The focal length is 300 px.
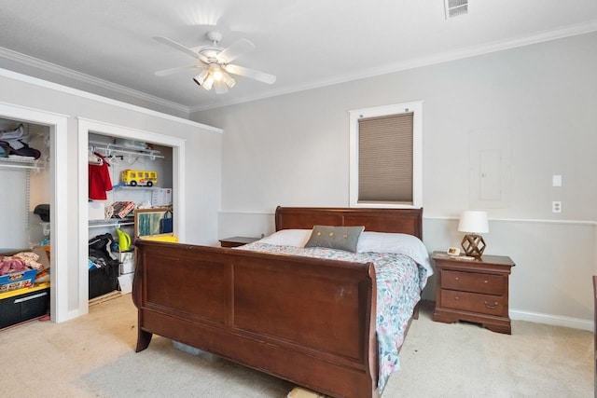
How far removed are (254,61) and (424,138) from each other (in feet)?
6.96

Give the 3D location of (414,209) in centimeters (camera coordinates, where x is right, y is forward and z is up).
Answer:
(130, 340, -11)

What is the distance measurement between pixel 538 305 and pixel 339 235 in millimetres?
2046

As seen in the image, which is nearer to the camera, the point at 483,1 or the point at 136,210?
the point at 483,1

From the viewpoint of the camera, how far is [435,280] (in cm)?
343

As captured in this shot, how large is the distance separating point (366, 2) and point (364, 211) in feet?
6.95

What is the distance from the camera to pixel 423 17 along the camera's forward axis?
2.62 metres

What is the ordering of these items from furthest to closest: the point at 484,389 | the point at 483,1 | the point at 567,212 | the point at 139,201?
the point at 139,201, the point at 567,212, the point at 483,1, the point at 484,389

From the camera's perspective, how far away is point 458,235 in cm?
329

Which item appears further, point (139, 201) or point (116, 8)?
point (139, 201)

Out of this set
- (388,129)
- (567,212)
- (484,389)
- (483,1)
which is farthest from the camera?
(388,129)

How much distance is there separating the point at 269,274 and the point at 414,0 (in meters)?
2.36

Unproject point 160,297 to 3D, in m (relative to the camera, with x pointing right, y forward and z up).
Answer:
(-1.06, 2.34, -0.76)

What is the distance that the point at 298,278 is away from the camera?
69.1 inches

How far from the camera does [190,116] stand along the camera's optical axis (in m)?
5.30

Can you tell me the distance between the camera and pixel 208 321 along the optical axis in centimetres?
208

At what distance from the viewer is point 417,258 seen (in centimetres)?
288

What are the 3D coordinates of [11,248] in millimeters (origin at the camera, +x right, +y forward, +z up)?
(-3432, 3641, -592)

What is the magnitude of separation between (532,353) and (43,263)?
4817 mm

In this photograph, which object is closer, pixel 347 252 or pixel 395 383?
pixel 395 383

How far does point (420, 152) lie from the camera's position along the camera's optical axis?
3.46 m

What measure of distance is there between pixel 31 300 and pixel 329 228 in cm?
308

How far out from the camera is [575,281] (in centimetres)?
284
